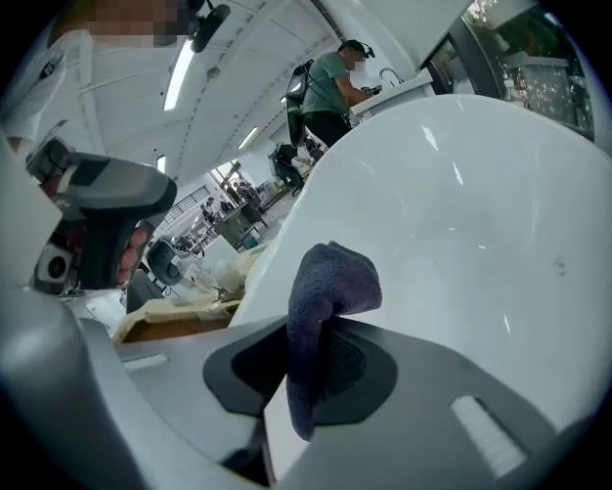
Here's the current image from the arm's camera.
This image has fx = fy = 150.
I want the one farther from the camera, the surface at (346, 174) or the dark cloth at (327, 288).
surface at (346, 174)
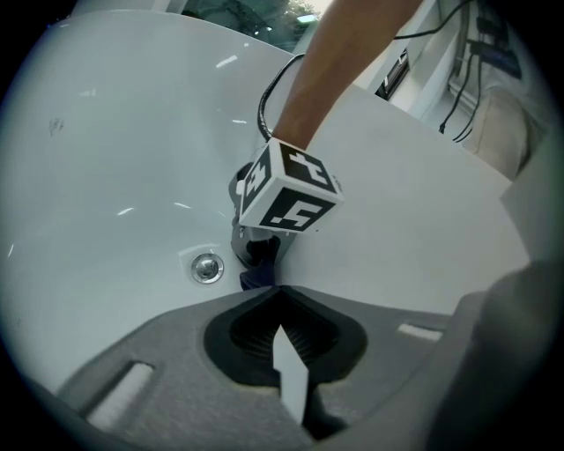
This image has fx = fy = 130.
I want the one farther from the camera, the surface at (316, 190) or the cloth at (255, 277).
cloth at (255, 277)
